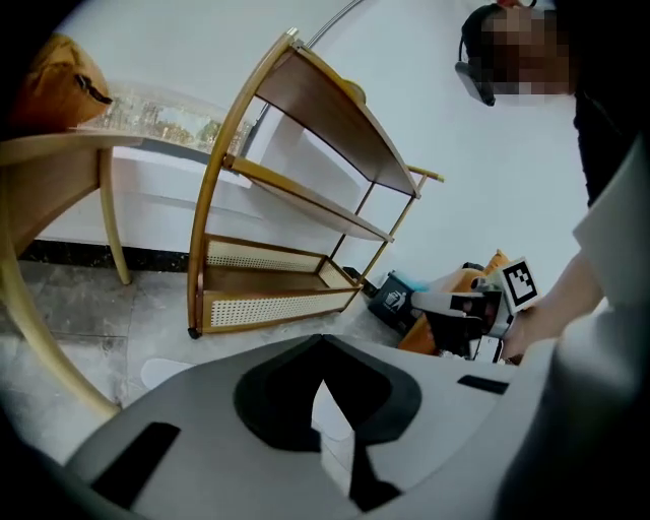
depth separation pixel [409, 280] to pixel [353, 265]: 14.2 in
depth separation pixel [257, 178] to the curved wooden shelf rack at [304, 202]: 3.2 in
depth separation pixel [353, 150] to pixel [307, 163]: 3.4 in
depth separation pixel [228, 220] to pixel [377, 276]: 26.7 in
